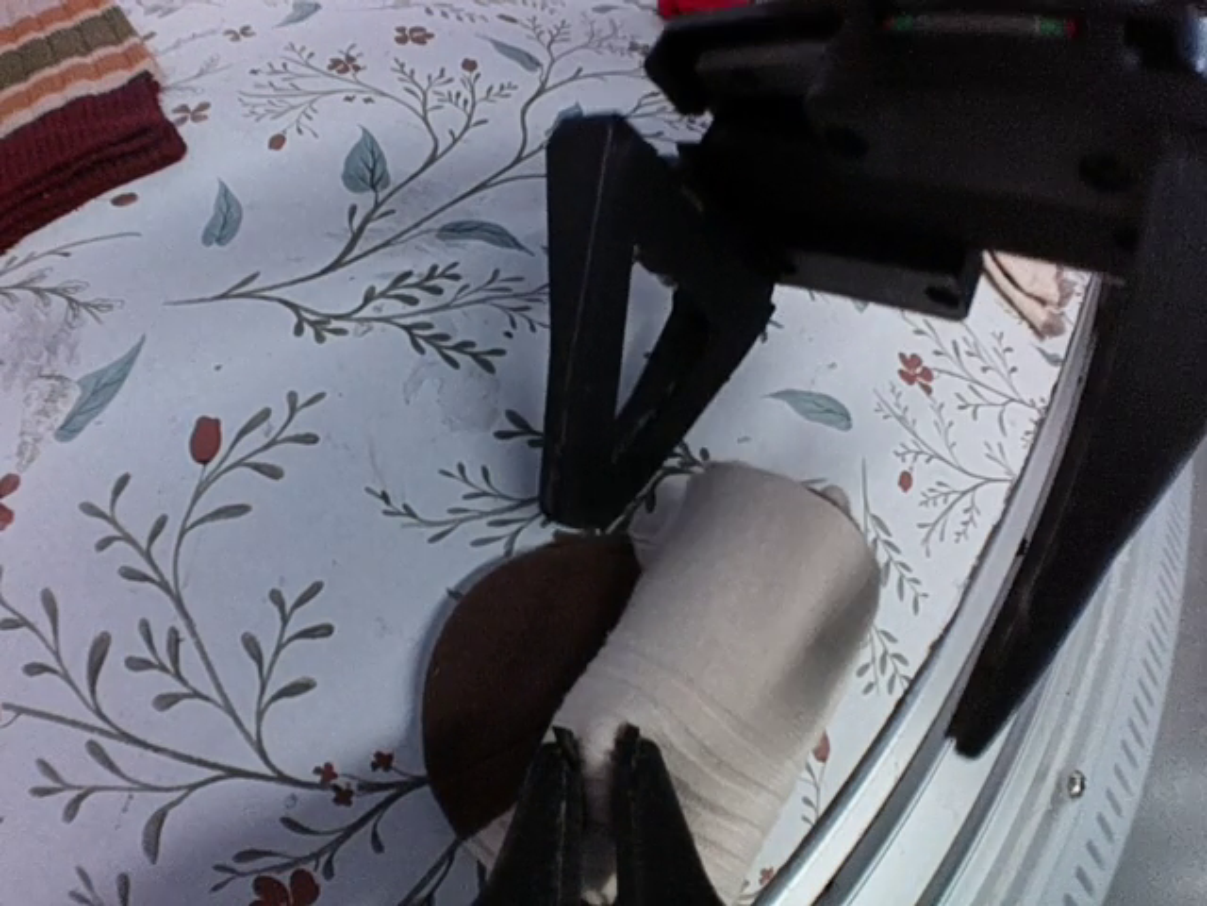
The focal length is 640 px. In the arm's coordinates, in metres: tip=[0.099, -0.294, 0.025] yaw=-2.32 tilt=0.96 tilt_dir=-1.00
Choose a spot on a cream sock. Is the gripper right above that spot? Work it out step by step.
Cream sock: at (727, 659)
Spot straight below the gripper: (599, 769)
Gap right in the image ≈ 0.017 m
Gap up in the image ≈ 0.017 m
Image right, in the arm's axes = (cos(yaw), sin(yaw)) = (cos(-2.32), sin(-2.32)) = (-0.681, -0.732)
Image up, in the arm's axes = (-sin(yaw), cos(yaw)) = (0.732, -0.681)
Move = gap right × image right + gap up × image up = 0.017 × (-0.681, -0.732) + 0.017 × (0.732, -0.681) = (0.001, -0.024) m
New position = tip + move = (0.099, -0.294) + (0.001, -0.024) = (0.100, -0.318) m
Length of the move = √(0.001² + (-0.024)²) = 0.024 m
Lined up (within 0.02 m)? 0.024 ≥ 0.02, so no
